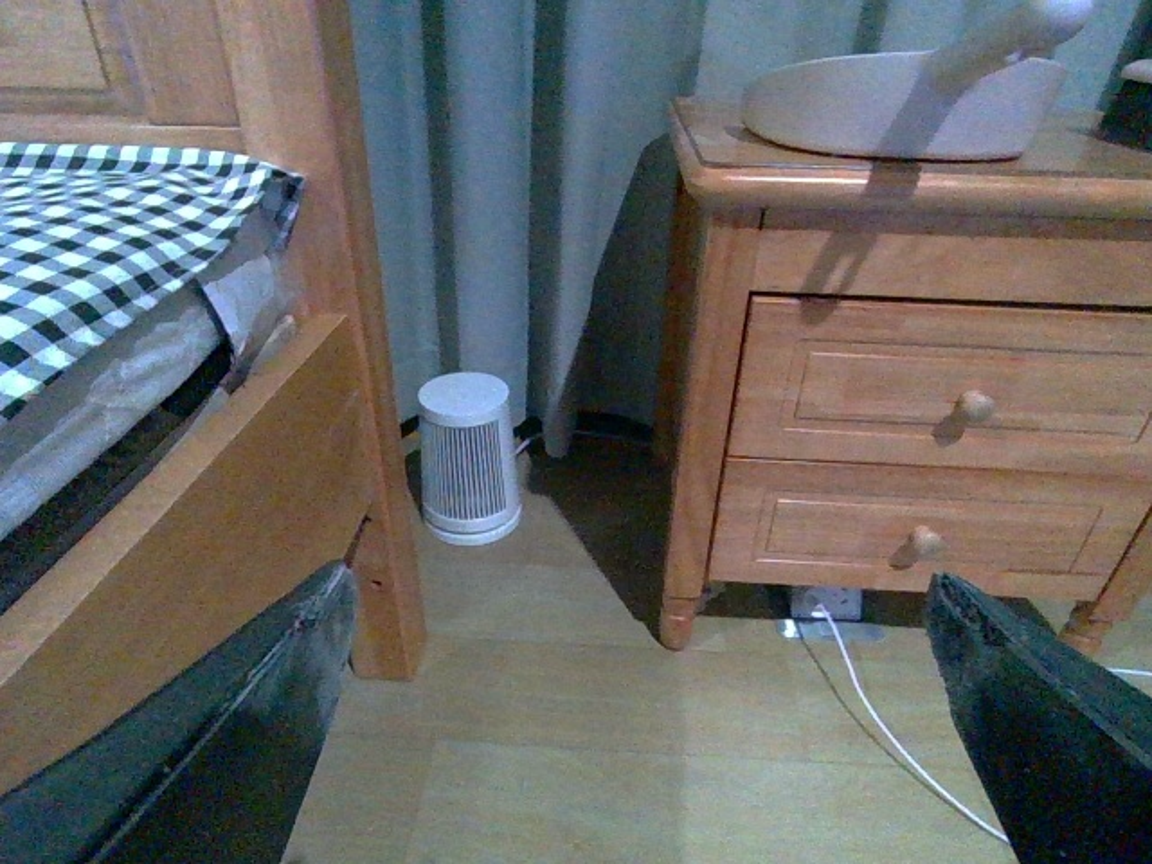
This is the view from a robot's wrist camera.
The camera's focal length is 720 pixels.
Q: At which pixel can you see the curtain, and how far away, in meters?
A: x=522, y=198, 0.823 m
